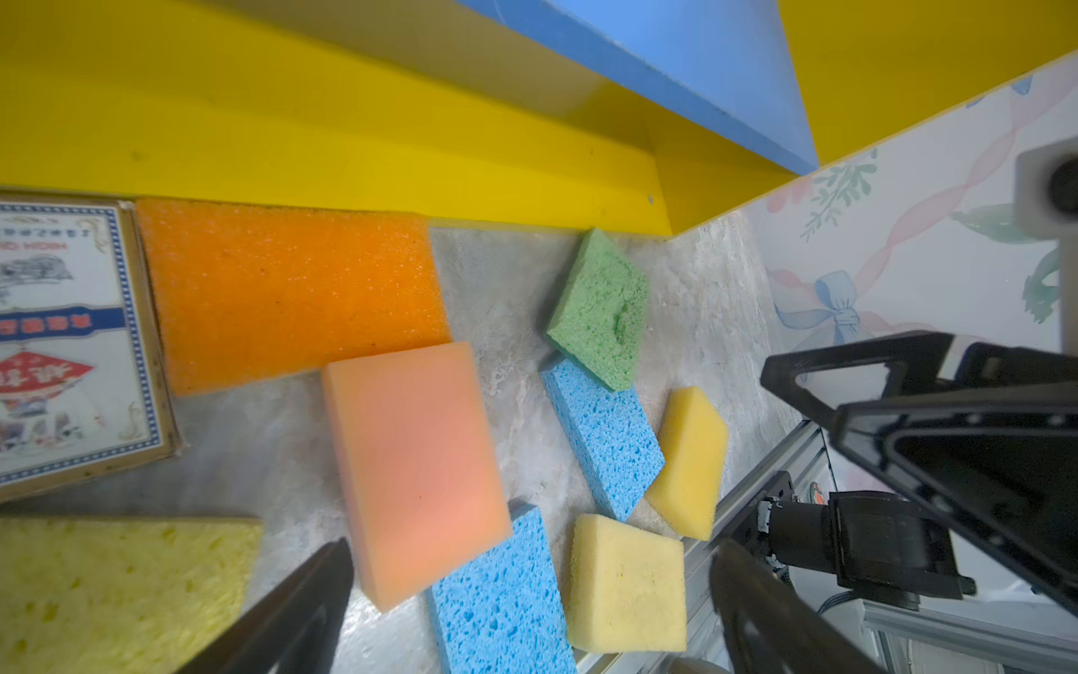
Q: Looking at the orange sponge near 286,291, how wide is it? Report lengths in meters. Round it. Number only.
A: 0.07
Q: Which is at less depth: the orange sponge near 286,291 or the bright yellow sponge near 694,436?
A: orange sponge
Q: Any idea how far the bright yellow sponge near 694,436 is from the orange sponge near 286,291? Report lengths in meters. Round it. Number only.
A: 0.33
